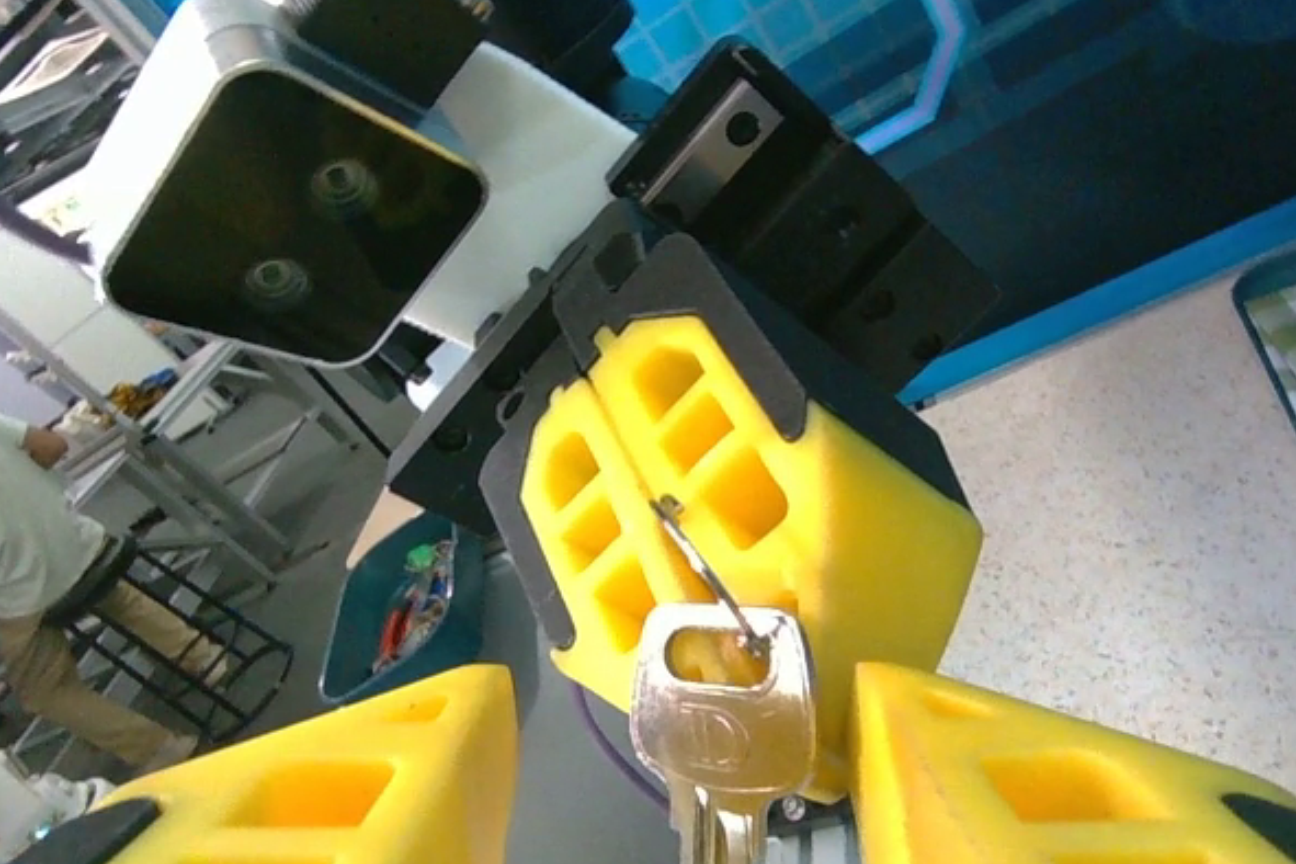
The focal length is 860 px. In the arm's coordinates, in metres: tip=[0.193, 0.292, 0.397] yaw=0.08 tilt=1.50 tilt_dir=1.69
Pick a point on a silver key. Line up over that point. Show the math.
Silver key: pixel (731, 751)
Where the gripper would land: (680, 707)
Gap right in the image ≈ 0.005 m
Gap up in the image ≈ -0.006 m
Image right, in the arm's axes = (cos(yaw), sin(yaw)) = (cos(0.08), sin(0.08)) = (0.997, 0.080)
Image up, in the arm's axes = (-sin(yaw), cos(yaw)) = (-0.080, 0.997)
Move = gap right × image right + gap up × image up = 0.005 × (0.997, 0.080) + (-0.006) × (-0.080, 0.997) = (0.005, -0.006) m
Target = tip + move = (0.193, 0.292) + (0.005, -0.006) = (0.198, 0.286) m
Length of the move = √(0.005² + (-0.006)²) = 0.008 m
Already lined up (within 0.02 m)? 0.008 < 0.02, so yes
